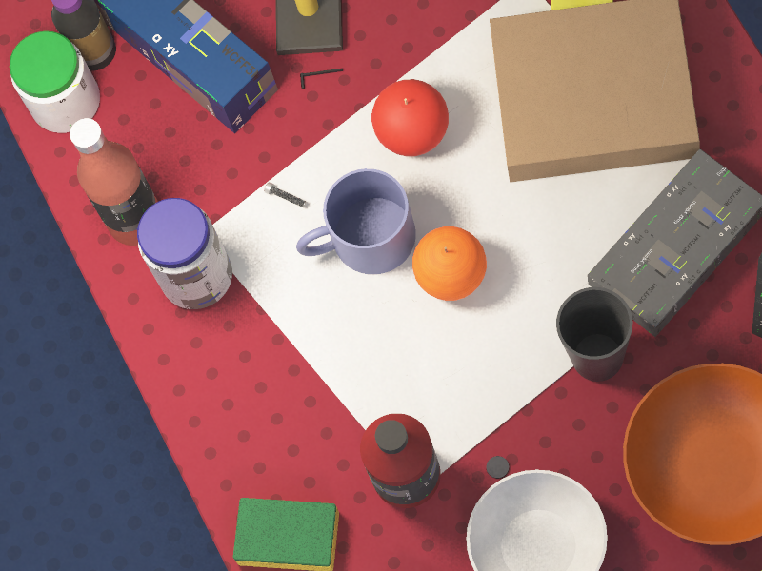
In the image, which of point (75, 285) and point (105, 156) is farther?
point (75, 285)

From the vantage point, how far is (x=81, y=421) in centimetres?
330.8

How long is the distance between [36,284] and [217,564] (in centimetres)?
47.8

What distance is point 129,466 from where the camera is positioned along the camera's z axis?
3278 mm

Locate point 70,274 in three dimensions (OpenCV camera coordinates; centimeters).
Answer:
(-42.7, -1.5, 338.1)

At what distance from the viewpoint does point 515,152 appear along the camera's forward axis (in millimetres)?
2507

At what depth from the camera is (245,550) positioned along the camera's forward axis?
7.935 ft

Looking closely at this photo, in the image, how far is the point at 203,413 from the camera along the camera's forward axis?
250.2 centimetres

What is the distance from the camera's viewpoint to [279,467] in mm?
2473

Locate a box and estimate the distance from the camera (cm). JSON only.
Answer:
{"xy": [678, 241], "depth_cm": 247.0}

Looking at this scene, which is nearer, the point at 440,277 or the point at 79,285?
the point at 440,277

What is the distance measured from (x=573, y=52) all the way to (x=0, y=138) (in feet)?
3.877

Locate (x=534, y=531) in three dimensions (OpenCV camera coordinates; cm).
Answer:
(15.1, 24.2, 241.8)

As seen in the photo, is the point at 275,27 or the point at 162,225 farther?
the point at 275,27

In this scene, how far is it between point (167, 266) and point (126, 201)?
0.091 meters

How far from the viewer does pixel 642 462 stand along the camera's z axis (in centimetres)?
241.0

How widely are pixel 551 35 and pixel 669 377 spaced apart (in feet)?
1.275

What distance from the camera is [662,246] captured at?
8.104 ft

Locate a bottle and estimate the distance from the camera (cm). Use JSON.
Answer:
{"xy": [111, 181], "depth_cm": 242.8}
